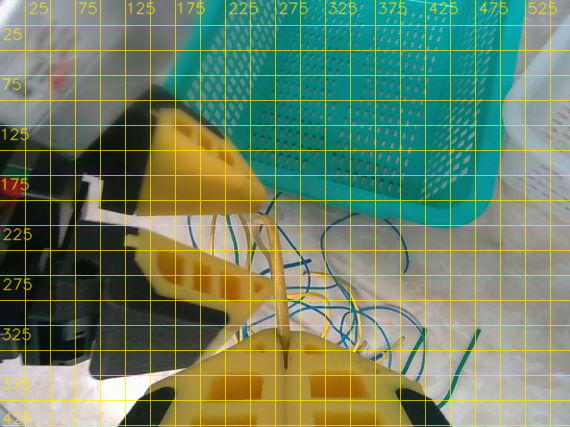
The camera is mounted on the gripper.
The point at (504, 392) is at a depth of 11 inches.
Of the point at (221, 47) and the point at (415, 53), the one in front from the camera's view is the point at (221, 47).
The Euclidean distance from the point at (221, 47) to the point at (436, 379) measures 14 inches.
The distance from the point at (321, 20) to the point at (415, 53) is 5 inches.
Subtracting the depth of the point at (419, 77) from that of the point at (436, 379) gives -4 inches.
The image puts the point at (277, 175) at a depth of 10 inches.
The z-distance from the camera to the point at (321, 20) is 17 inches.
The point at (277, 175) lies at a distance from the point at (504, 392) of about 10 inches.
